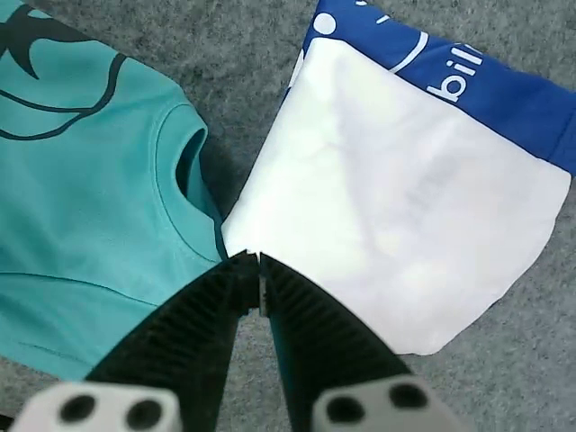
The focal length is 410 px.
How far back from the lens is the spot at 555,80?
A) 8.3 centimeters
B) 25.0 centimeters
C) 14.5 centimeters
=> B
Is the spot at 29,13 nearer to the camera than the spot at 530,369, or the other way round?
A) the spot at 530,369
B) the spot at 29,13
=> B
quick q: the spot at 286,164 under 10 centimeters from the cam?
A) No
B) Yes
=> A
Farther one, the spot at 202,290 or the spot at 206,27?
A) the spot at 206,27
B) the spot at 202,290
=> A
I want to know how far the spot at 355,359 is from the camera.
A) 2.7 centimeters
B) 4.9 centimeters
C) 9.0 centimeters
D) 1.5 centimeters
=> C
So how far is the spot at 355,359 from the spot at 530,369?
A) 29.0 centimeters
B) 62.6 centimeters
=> A
